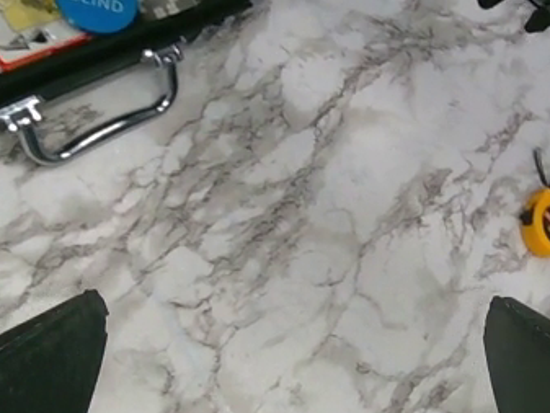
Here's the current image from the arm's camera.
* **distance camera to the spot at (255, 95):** 0.493 m
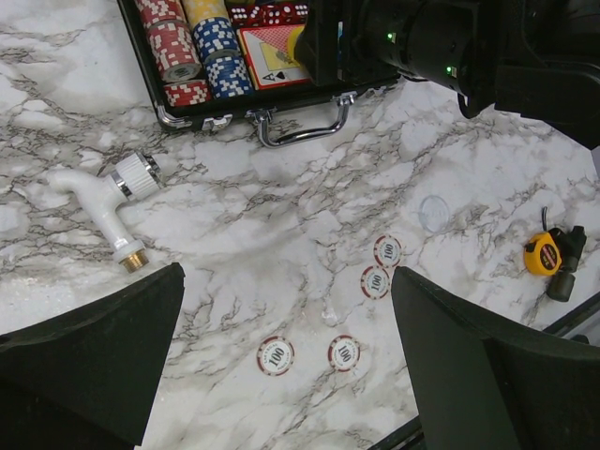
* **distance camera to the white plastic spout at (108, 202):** 0.315 m
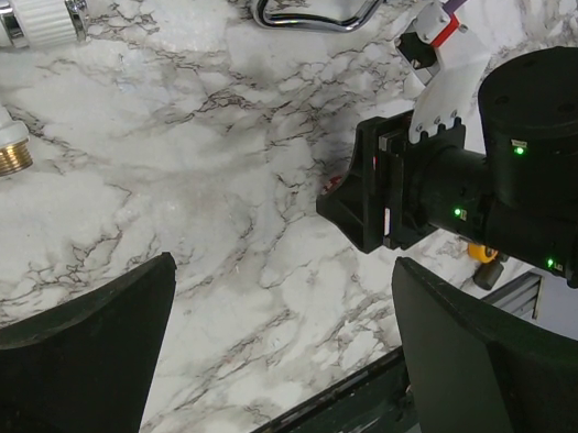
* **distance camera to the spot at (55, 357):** 0.078 m
